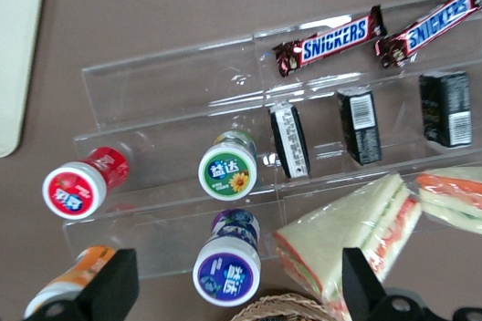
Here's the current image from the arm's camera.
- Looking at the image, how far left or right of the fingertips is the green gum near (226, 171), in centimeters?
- 2.7 cm left
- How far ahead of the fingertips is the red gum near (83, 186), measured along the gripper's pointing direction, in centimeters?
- About 17.9 cm
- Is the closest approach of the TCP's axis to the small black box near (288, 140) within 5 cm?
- Yes
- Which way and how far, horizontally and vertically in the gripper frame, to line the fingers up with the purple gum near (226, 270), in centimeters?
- 2.2 cm left, 7.6 cm down
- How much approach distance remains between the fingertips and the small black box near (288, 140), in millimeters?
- About 203 mm
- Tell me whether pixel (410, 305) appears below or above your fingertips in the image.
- Below
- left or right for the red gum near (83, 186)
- Left
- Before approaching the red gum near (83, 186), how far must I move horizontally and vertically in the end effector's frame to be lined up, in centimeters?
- 16.6 cm left, 2.3 cm down
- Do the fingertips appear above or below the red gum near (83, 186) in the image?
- Below
